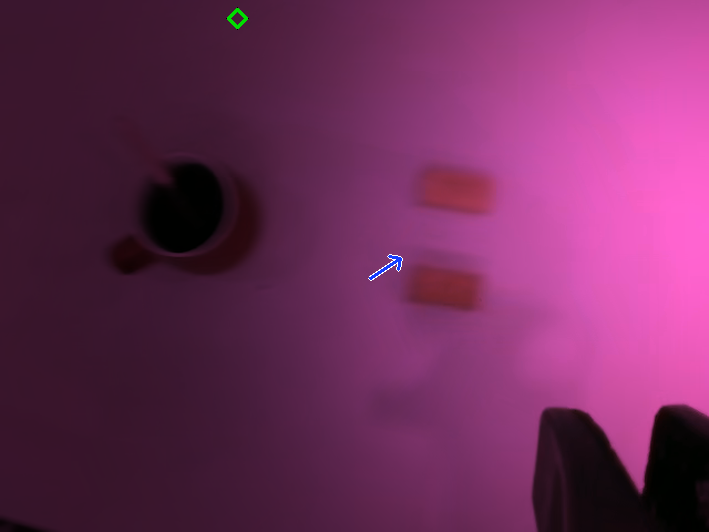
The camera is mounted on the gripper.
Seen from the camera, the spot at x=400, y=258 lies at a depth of 59 cm.
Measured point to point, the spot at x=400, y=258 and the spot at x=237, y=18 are 27 cm apart.
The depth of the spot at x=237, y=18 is 62 cm.
